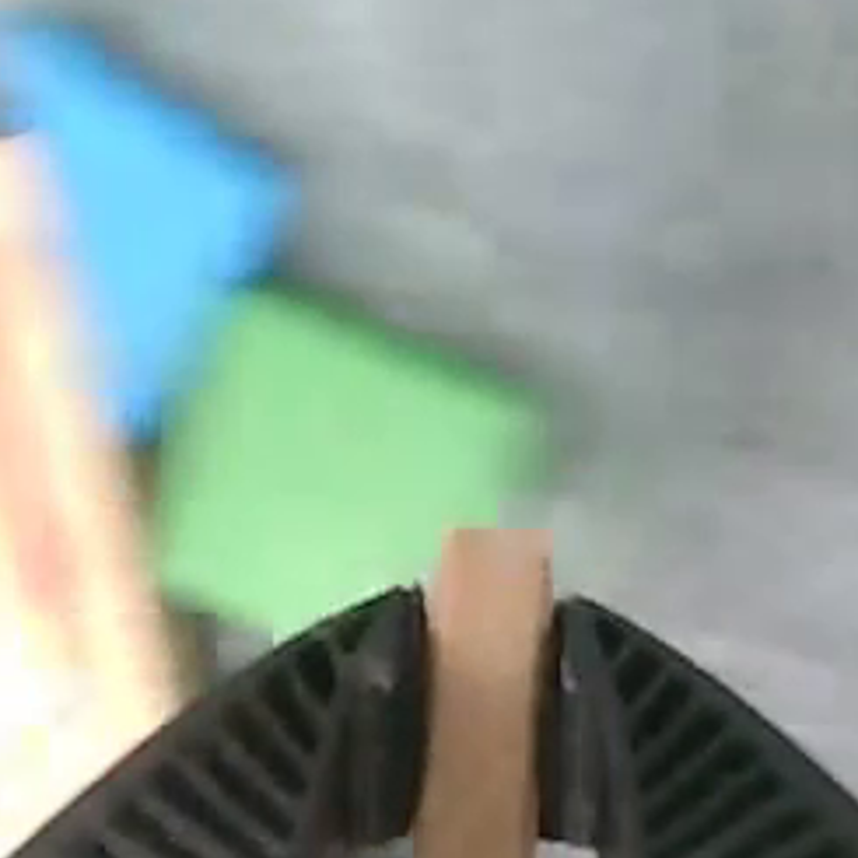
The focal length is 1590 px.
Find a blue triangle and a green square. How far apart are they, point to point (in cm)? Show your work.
Blue triangle: pixel (176, 211), depth ≈ 17.0 cm
Green square: pixel (330, 443), depth ≈ 17.6 cm
Difference in the image plane ≈ 3.0 cm
Depth difference = 17.6 − 17.0 = 0.6 cm
Straight-line distance = √(difference in the image plane² + depth difference²) = √(3.0² + 0.6²) = 3.1 cm
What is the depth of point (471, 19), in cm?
17.4
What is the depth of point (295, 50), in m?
0.175
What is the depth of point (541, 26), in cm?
17.4
